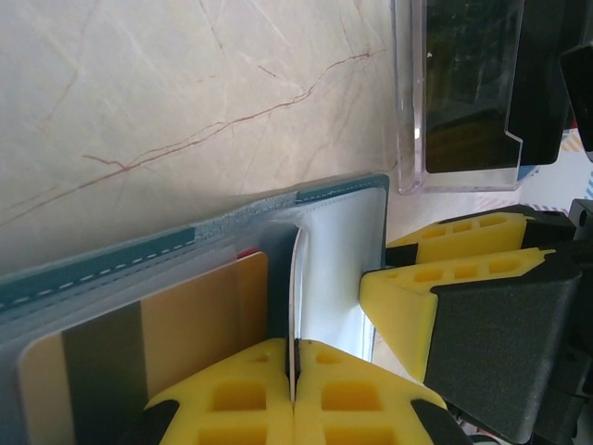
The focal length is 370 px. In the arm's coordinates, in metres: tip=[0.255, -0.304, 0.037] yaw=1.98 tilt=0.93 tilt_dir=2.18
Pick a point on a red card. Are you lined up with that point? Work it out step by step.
Red card: at (248, 251)
Spot straight below the gripper: (251, 340)
Error right in the picture ≈ 0.003 m
Error up in the picture ≈ 0.025 m
Picture right, in the arm's axes = (cos(yaw), sin(yaw)) = (cos(1.98), sin(1.98)) = (-0.398, 0.917)
Picture up, in the arm's axes = (-sin(yaw), cos(yaw)) = (-0.917, -0.398)
Move = error right * picture right + error up * picture up = 0.003 * (-0.398, 0.917) + 0.025 * (-0.917, -0.398) = (-0.024, -0.007) m
Goal = tip + move = (0.255, -0.304) + (-0.024, -0.007) = (0.231, -0.311) m
Length of the move = sqrt((-0.024)^2 + (-0.007)^2) = 0.025 m
Lined up (within 0.02 m)? 0.025 >= 0.02, so no
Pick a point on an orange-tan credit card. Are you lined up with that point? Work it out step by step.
Orange-tan credit card: at (186, 320)
Spot straight below the gripper: (251, 340)
Error right in the picture ≈ -0.019 m
Error up in the picture ≈ 0.015 m
Picture right, in the arm's axes = (cos(yaw), sin(yaw)) = (cos(1.98), sin(1.98)) = (-0.398, 0.917)
Picture up, in the arm's axes = (-sin(yaw), cos(yaw)) = (-0.917, -0.398)
Move = error right * picture right + error up * picture up = -0.019 * (-0.398, 0.917) + 0.015 * (-0.917, -0.398) = (-0.006, -0.023) m
Goal = tip + move = (0.255, -0.304) + (-0.006, -0.023) = (0.249, -0.327) m
Length of the move = sqrt((-0.006)^2 + (-0.023)^2) = 0.024 m
Lined up (within 0.02 m)? 0.024 >= 0.02, so no
